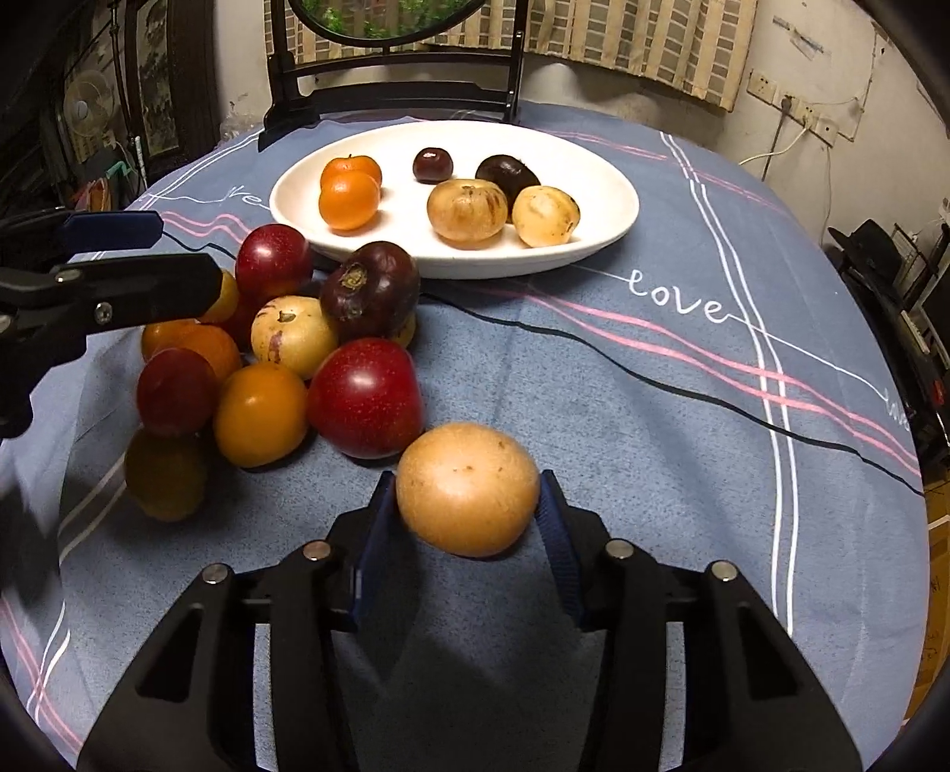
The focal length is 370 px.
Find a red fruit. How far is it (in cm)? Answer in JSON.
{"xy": [364, 400], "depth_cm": 10.9}
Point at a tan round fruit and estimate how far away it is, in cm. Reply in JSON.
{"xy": [466, 483], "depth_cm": 9.9}
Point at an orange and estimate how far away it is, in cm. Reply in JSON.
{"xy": [348, 202], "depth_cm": 18.5}
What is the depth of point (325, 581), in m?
0.069
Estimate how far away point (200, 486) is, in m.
0.107
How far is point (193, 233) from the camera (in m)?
0.229
